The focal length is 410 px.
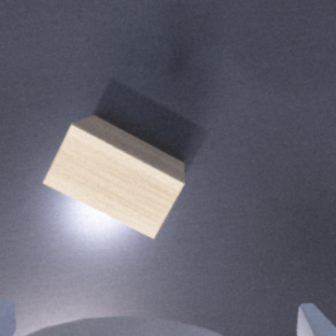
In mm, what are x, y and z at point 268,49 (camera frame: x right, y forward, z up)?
(70, 278, 82)

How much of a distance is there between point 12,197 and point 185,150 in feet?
0.43

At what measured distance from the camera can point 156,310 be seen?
322mm

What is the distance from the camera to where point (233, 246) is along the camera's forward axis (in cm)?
30.9

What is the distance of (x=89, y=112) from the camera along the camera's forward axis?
29.1 centimetres

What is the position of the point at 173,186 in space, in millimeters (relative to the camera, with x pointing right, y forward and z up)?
(4, 237, -11)

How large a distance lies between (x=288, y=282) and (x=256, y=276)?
26mm

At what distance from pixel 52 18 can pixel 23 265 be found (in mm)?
182

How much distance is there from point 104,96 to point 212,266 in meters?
0.15

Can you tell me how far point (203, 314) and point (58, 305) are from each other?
0.11m

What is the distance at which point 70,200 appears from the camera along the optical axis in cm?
30.5

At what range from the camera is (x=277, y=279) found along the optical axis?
1.030 feet

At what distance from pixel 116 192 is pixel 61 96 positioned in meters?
0.09

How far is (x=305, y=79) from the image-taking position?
0.28 m

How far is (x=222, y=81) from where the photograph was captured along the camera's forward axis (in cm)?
28.4

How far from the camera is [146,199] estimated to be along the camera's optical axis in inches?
9.41

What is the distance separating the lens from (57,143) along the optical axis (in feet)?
0.97

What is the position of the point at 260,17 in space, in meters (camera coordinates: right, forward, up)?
(0.063, 0.274, 0.103)
